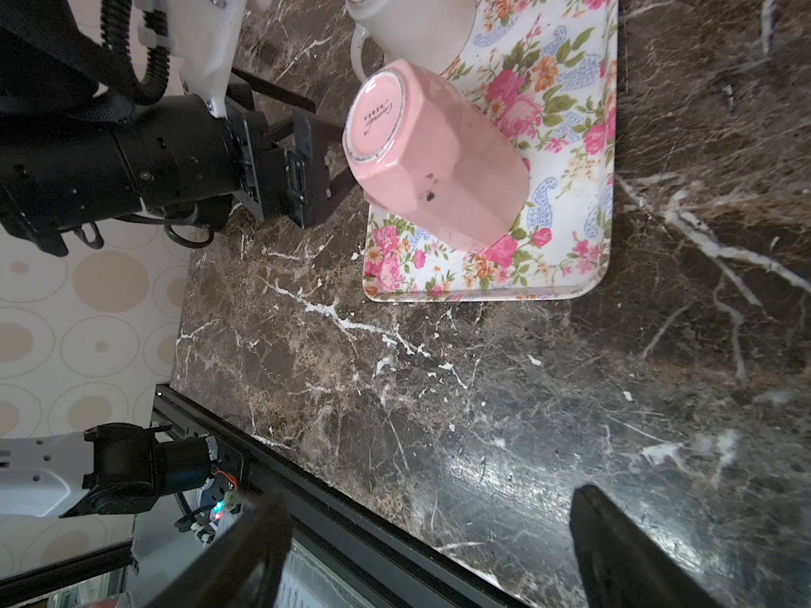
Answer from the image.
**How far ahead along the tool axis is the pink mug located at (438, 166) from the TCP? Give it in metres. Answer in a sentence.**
The axial distance from the jaws to the pink mug located at (438, 166) is 0.14 m.

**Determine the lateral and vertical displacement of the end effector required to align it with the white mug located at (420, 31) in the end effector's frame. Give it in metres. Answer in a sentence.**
To center the white mug located at (420, 31) on the tool axis, the gripper moves 0.01 m left and 0.15 m up.

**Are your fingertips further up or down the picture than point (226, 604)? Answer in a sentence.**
In the picture, the fingertips appear further up.

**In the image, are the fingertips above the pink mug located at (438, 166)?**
No.

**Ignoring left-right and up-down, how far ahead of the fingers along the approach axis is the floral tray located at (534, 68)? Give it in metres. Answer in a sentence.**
Depth-wise, along the approach, the floral tray located at (534, 68) lies in front of the fingers by 0.24 m.

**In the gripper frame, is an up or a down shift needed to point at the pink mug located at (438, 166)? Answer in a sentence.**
For pointing at the pink mug located at (438, 166), the required vertical shift in gripper coordinates is up.

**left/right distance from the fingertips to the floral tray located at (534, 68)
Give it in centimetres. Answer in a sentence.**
The lateral move that lines the hand up with the floral tray located at (534, 68) is 8 cm right.

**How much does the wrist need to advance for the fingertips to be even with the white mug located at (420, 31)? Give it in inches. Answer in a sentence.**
The forward distance from the fingertips along the gripper's pointing direction to the white mug located at (420, 31) is 11 in.

